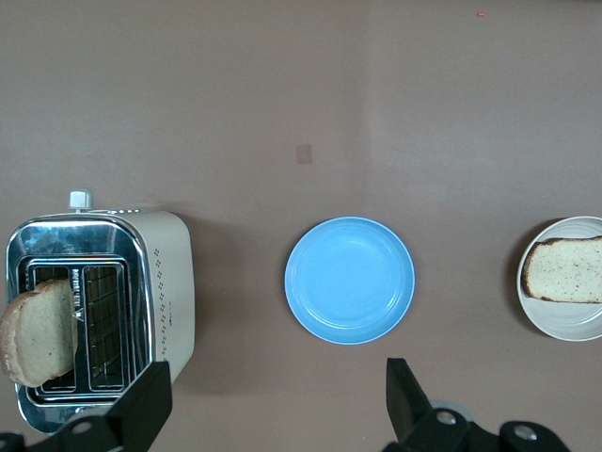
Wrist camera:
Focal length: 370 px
Operator: hey, quick one: if someone slid the toaster over to the blue plate near [350, 267], would it be getting closer to the camera or farther from it?
(A) closer (B) farther
Robot: (B)
Operator: Do you think the blue plate near [350, 267] is too wide for the gripper fingers if they open to 40 centimeters?
(A) Yes (B) No
Robot: (B)
Operator: Taking the toaster as the fixed target, in which direction, right or left, must the blue plate near [350, 267] travel within the frame?
(A) right (B) left
Robot: (B)
